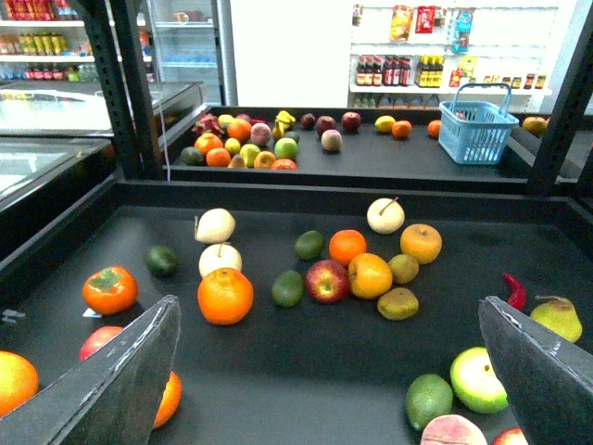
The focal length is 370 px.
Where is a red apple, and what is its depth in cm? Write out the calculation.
Position in the image: (326, 281)
Endpoints: (305, 281), (348, 281)
Size in pixels = 348 - 305 = 43 px
Real size ≈ 8.2 cm
Depth = focal length × real size / size in pixels = 370 × 8.2 / 43 = 70.6 cm
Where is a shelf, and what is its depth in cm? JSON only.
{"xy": [306, 362], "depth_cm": 59.4}
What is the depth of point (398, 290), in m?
0.687
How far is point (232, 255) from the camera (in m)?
0.740
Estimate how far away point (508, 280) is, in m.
0.761
